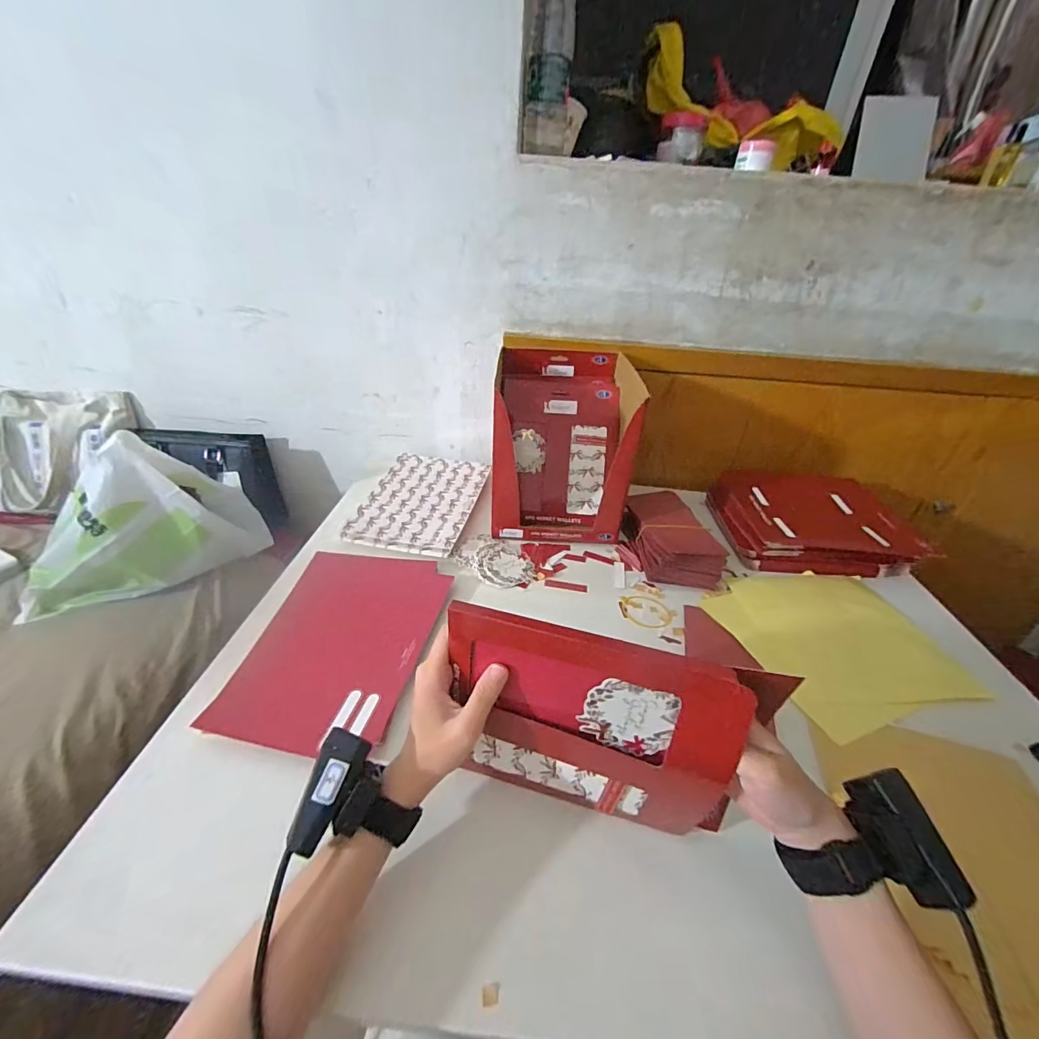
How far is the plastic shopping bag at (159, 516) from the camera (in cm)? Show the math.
Endpoints: (15, 622), (264, 521)
Real span ~ 41.9 cm
Span in pixels = sqrt((264 - 15)**2 + (622 - 521)**2) = 269 px
Focal length ~ 440 px
Distance = focal length * real span / span in pixels = 440 * 41.9 / 269 = 68.5 cm
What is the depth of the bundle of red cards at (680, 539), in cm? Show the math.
Endpoints: (630, 495), (713, 590)
Real span ~ 19.9 cm
Span in pixels = sqrt((713 - 630)**2 + (590 - 495)**2) = 126 px
Distance = focal length * real span / span in pixels = 440 * 19.9 / 126 = 69.5 cm
